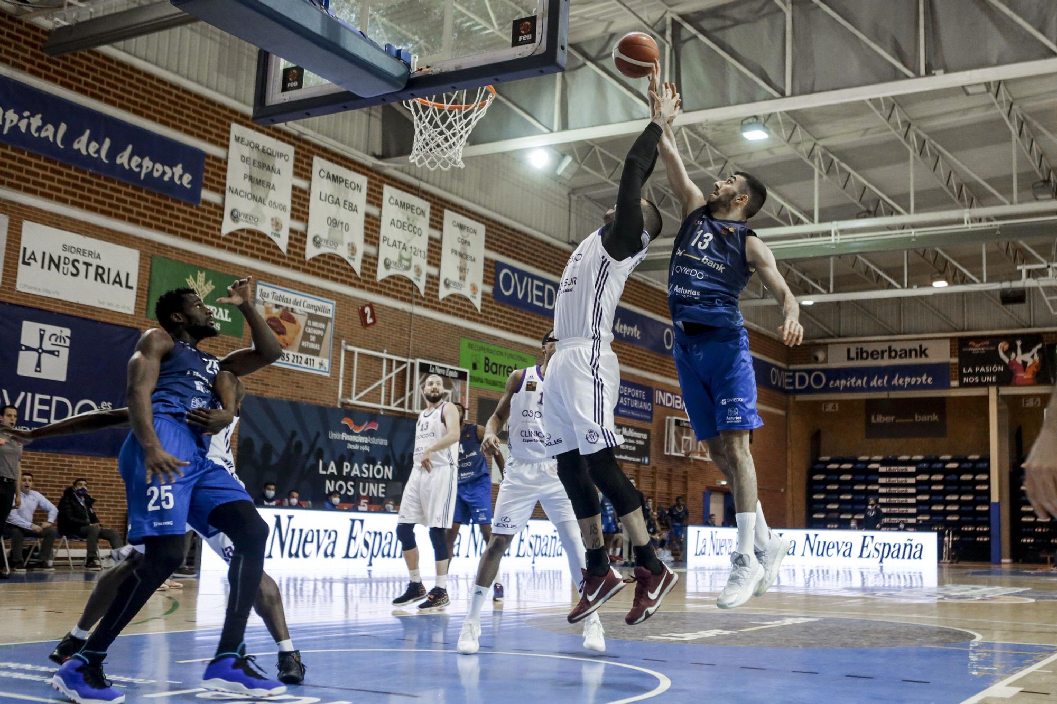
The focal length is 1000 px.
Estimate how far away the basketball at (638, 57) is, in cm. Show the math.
Opposite edges: (636, 31), (636, 78)
Physical size: about 26.6 cm
Size in the image = 78 - 31 = 47 px
Depth = focal length * physical size / size in the image = 1000 * 26.6 / 47 = 566.0 cm
